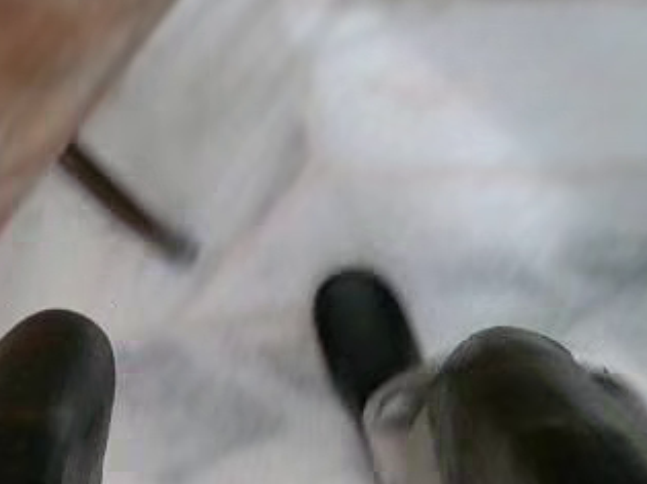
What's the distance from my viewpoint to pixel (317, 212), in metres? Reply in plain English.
The distance between the lens and pixel (317, 212) is 0.654 metres.
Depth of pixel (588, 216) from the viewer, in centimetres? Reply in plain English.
The z-distance from the camera to pixel (588, 216) is 65.3 centimetres.
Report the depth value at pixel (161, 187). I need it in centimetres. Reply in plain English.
Along the camera's viewing axis, pixel (161, 187) is 65.3 centimetres out.
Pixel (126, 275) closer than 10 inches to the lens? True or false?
False
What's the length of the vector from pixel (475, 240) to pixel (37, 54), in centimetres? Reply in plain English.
Measured point to point, pixel (475, 240) and pixel (37, 54) are 41.0 centimetres apart.
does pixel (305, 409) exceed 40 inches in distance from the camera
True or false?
False
